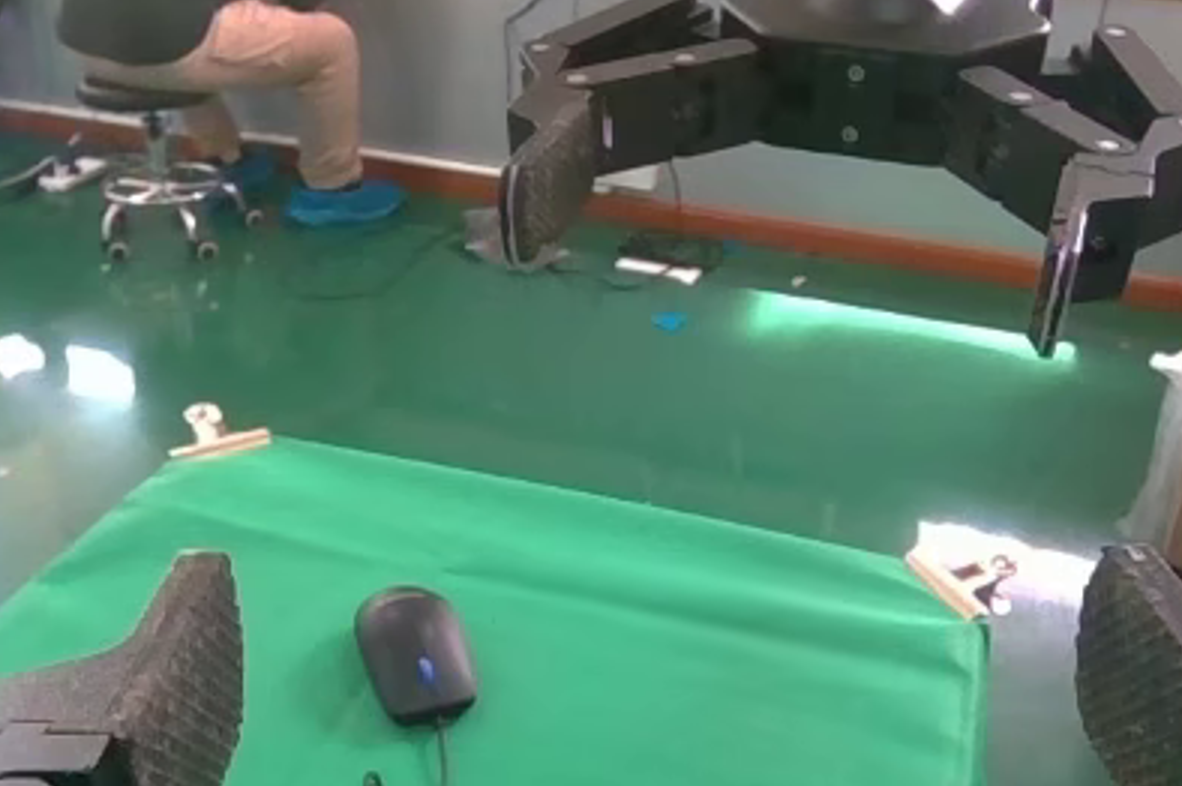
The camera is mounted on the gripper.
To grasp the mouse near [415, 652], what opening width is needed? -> Roughly 5.8 centimetres.
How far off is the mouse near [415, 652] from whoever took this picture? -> About 74.2 centimetres from the camera.
